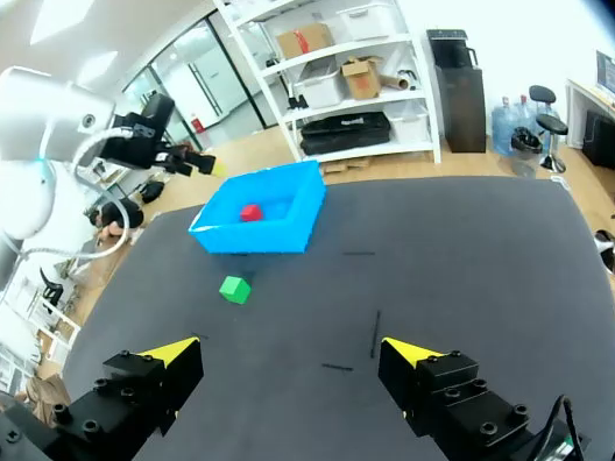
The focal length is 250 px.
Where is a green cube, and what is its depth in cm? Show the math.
Pixel: (235, 289)
Opposite edges: (222, 283), (248, 296)
Apparent size = √((248 - 222)² + (296 - 283)²) = 29 px
Physical size ≈ 4.5 cm
Distance = focal length · physical size / apparent size = 250 · 4.5 / 29 = 38.8 cm
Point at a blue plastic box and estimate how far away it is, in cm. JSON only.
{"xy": [287, 192], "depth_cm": 49.6}
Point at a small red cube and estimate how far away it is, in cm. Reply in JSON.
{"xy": [251, 212], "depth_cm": 46.6}
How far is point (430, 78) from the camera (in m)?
1.339
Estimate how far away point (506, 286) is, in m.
0.221
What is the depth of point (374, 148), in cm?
166.6
